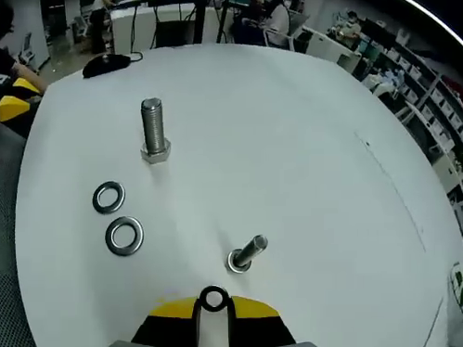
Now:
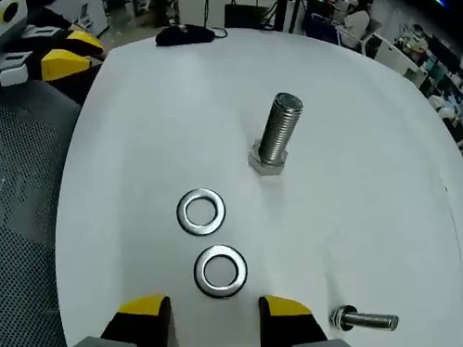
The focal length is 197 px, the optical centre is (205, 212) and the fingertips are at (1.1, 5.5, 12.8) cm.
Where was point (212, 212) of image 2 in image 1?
[116, 195]
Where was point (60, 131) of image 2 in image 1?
[11, 164]
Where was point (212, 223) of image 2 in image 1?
[117, 202]
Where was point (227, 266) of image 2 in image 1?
[129, 230]
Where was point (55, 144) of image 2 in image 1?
[8, 176]
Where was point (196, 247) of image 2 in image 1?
[106, 221]
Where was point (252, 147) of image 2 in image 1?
[143, 144]
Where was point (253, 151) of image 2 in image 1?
[142, 146]
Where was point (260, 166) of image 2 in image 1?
[148, 156]
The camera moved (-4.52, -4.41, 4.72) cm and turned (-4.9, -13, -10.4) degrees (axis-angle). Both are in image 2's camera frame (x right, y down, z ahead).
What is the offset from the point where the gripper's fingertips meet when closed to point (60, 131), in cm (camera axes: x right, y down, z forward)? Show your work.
Same point in image 1: (11, 164)
Lens distortion: too large to triangulate
Depth ≈ 18.6 cm
Right of the camera ≈ -18.7 cm
Down from the camera ≈ -10.5 cm
From the fingertips = (right, down, depth) - fingertips = (-18.7, -10.5, 18.6) - (1.1, 5.5, 12.8) = (-19.8, -16.0, 5.8) cm
Between the fingers? no
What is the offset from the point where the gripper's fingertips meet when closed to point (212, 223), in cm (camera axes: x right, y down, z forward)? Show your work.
Same point in image 1: (117, 202)
Lens distortion: small
With the camera's turn undone = (117, 202) rotated by (4.9, 13, 10.4) degrees = (170, 175)
Parallax in y = 175 - 223 = -48 px
Pixels from centre = 175 - 212 = -37 px
Depth = (focal length · move down - pixels from centre · move ahead) / parallax = (197 · (-4.41) - (-37) · 4.72) / (-48) = (-868.77 - (-174.64)) / (-48) = -694.13 / (-48) = 14.5 cm
Right of the camera = (x - centre x) · depth / focal length = (212 - 205) · 14.5 / 197 = 0.5 cm
Down from the camera = (y - centre y) · depth / focal length = (223 - 212) · 14.5 / 197 = 0.8 cm
From the fingertips = (right, down, depth) - fingertips = (0.5, 0.8, 14.5) - (1.1, 5.5, 12.8) = (-0.6, -4.7, 1.7) cm
Between the fingers? no
